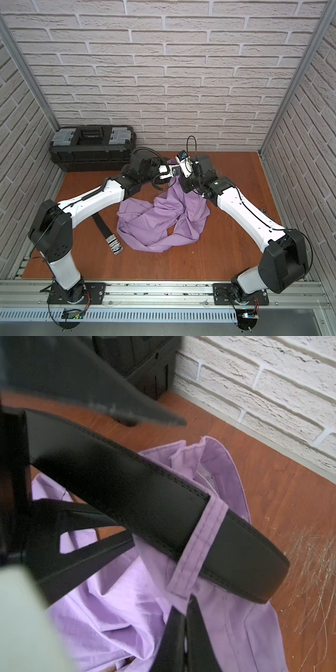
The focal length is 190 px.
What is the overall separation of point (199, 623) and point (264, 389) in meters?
0.427

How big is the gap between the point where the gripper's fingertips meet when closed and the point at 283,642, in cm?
27.9

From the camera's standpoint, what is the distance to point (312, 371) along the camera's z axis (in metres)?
0.291

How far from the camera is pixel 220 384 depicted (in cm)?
40.8

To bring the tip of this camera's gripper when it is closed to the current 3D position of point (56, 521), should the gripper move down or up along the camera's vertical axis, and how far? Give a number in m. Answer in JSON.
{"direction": "up", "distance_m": 0.040}

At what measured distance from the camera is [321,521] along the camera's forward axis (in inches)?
13.26

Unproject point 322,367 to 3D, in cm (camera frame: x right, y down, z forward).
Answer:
(25.3, -20.7, 27.9)

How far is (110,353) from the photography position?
0.992 feet

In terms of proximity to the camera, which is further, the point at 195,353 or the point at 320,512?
the point at 195,353

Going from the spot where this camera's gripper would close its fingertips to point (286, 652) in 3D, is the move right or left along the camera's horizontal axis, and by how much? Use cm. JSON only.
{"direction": "right", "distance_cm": 16.6}

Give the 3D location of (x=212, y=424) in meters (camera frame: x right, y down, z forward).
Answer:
(0.106, -0.172, 0.428)

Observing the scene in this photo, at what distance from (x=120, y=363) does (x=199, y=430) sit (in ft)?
0.633

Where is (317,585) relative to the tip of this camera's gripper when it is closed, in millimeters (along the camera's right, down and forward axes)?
(243, 80, 200)

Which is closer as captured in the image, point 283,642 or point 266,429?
point 283,642

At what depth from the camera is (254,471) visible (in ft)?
1.250

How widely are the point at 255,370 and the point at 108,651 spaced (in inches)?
19.39

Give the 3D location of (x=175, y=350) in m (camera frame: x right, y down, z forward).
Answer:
(0.018, -0.308, 0.400)

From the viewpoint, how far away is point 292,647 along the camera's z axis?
0.266m

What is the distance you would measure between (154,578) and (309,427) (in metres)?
0.439

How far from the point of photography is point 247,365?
346 mm

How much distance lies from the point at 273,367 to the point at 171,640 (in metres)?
0.424

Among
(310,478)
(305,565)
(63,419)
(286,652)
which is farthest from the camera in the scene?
(310,478)

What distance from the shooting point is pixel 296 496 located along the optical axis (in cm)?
35.8

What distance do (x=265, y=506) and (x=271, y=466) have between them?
95 mm

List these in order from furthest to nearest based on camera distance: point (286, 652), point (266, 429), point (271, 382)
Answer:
point (266, 429) > point (271, 382) > point (286, 652)

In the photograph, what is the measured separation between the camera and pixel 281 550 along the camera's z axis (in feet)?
1.044

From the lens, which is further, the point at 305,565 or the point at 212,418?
the point at 212,418
